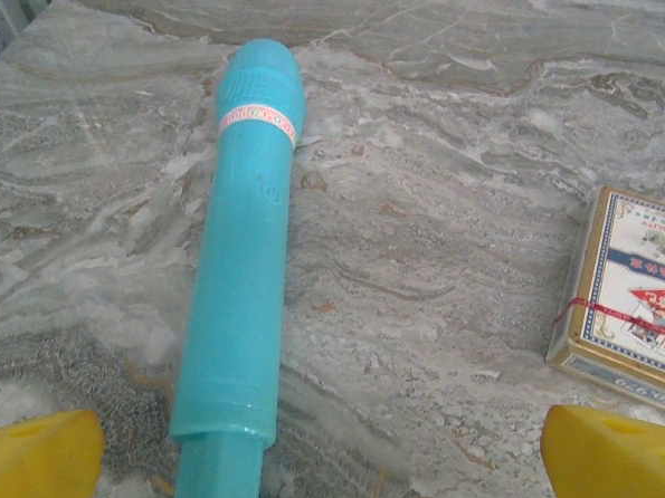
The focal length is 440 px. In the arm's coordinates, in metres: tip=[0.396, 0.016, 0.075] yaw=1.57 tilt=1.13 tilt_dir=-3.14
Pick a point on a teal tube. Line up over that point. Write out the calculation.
Teal tube: at (244, 280)
Going straight down, the gripper lands at: (320, 495)
Gap right in the image ≈ -0.026 m
Gap up in the image ≈ 0.061 m
Image right, in the arm's axes = (cos(yaw), sin(yaw)) = (cos(1.57), sin(1.57)) = (0.001, 1.000)
Image up, in the arm's axes = (-sin(yaw), cos(yaw)) = (-1.000, 0.001)
Move = gap right × image right + gap up × image up = -0.026 × (0.001, 1.000) + 0.061 × (-1.000, 0.001) = (-0.061, -0.026) m
New position = tip + move = (0.396, 0.016) + (-0.061, -0.026) = (0.335, -0.010) m
Length of the move = √((-0.061)² + (-0.026)²) = 0.066 m
Already lined up (within 0.02 m)? 0.066 ≥ 0.02, so no
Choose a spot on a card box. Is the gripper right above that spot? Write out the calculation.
Card box: at (619, 293)
Going straight down, the gripper lands at: (320, 495)
Gap right in the image ≈ 0.109 m
Gap up in the image ≈ 0.062 m
Image right, in the arm's axes = (cos(yaw), sin(yaw)) = (cos(1.57), sin(1.57)) = (0.001, 1.000)
Image up, in the arm's axes = (-sin(yaw), cos(yaw)) = (-1.000, 0.001)
Move = gap right × image right + gap up × image up = 0.109 × (0.001, 1.000) + 0.062 × (-1.000, 0.001) = (-0.062, 0.109) m
New position = tip + move = (0.396, 0.016) + (-0.062, 0.109) = (0.334, 0.125) m
Length of the move = √((-0.062)² + 0.109²) = 0.125 m
Lined up (within 0.02 m)? 0.125 ≥ 0.02, so no
